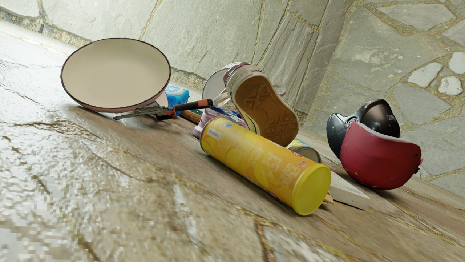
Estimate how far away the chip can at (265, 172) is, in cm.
49.7
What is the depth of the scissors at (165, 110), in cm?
64.0
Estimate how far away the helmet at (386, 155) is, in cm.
92.8
